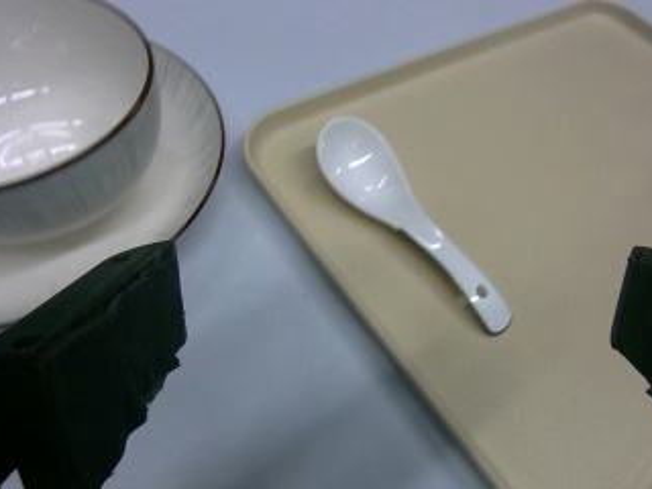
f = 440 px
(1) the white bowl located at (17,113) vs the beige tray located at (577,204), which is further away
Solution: The beige tray.
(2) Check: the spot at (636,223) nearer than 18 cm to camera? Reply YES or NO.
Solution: NO.
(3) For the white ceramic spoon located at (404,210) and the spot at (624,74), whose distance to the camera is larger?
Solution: The spot at (624,74).
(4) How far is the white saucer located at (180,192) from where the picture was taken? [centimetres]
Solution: Roughly 21.3 cm.
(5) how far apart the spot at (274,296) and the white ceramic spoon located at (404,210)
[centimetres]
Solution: Roughly 8.1 cm.
